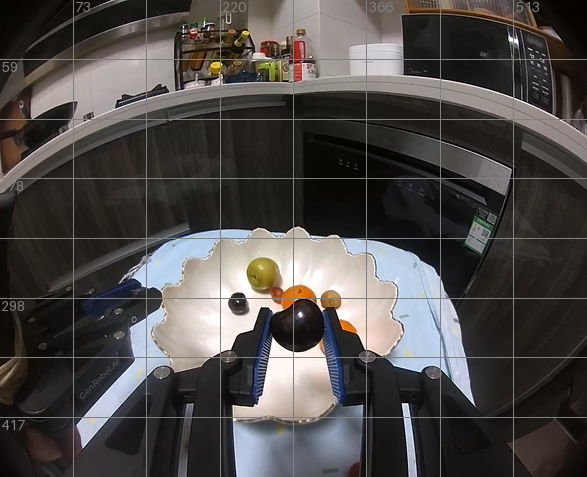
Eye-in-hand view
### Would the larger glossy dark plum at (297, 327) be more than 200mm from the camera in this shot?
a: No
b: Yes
a

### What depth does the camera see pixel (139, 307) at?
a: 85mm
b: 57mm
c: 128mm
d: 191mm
c

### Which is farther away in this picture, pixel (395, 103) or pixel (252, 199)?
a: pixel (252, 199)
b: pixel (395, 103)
a

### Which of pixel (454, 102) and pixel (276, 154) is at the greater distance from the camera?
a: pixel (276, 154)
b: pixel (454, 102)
a

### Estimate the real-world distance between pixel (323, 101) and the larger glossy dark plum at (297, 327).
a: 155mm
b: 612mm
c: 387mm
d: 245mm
b

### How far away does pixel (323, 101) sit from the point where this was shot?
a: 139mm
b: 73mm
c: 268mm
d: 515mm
d

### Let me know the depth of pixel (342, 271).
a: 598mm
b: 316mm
b

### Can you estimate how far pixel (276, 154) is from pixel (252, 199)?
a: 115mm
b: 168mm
b

